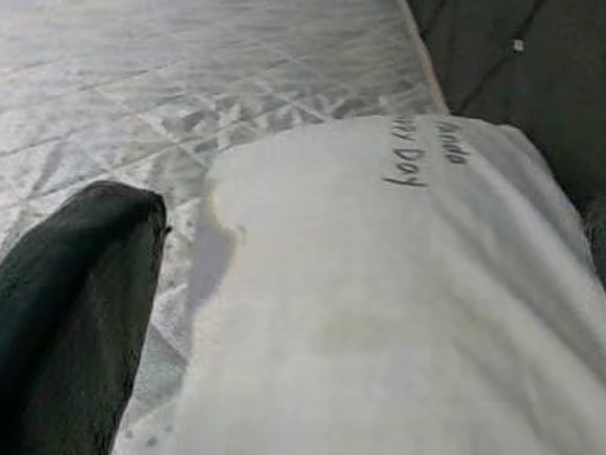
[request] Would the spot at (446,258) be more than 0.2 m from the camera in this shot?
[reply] yes
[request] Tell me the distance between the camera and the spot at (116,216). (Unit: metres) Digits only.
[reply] 0.084
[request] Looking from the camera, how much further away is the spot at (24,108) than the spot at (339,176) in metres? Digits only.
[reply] 0.314
